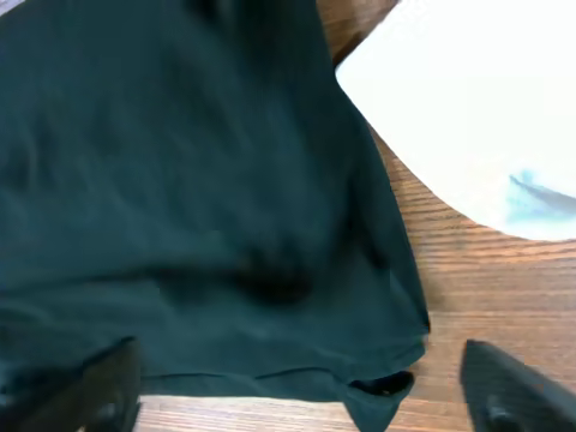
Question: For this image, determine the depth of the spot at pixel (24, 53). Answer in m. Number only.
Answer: 0.186

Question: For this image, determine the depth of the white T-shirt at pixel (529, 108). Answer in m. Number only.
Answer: 0.123

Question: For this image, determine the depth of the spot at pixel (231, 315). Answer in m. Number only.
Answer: 0.223

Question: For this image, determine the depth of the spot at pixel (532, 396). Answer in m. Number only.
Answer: 0.065

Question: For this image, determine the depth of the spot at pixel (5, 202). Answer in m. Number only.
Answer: 0.243

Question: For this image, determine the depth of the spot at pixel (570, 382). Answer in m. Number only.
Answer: 0.179

